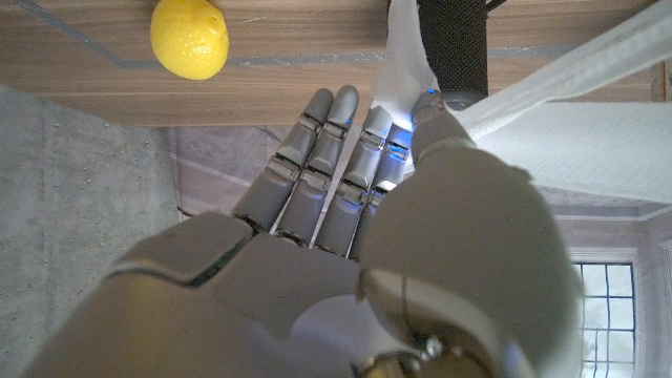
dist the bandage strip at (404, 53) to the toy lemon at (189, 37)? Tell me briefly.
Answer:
Close to 174 mm.
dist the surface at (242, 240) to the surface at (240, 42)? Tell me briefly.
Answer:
Close to 267 mm.
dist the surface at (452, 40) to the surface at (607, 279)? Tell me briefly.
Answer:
Close to 667 mm.
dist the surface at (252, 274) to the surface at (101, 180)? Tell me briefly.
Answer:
Close to 633 mm.
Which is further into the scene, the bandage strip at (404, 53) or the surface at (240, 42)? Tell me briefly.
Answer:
The surface at (240, 42), I'd say.
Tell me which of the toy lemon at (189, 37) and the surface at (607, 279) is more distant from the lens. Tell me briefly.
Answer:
The surface at (607, 279) is the more distant one.
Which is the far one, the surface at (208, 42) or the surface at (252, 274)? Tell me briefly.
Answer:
The surface at (208, 42), I'd say.
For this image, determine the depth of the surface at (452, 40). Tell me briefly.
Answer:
It's 168 mm away.
